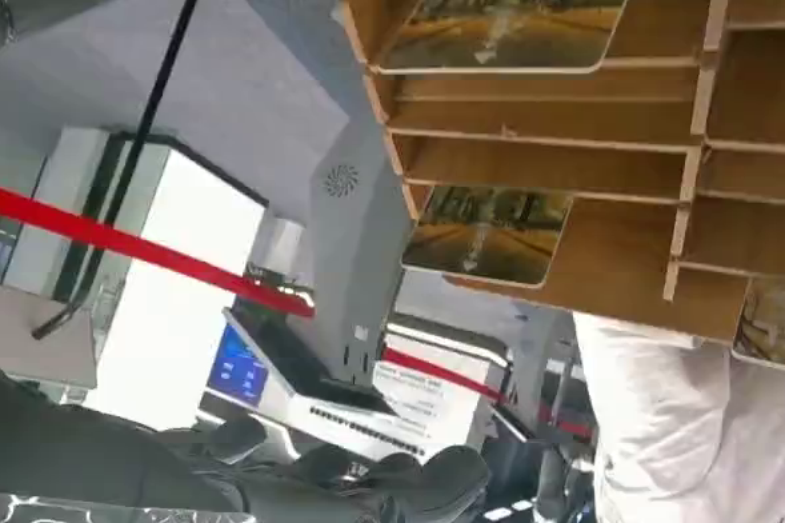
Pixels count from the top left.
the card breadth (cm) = 4.4
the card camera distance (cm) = 18.1
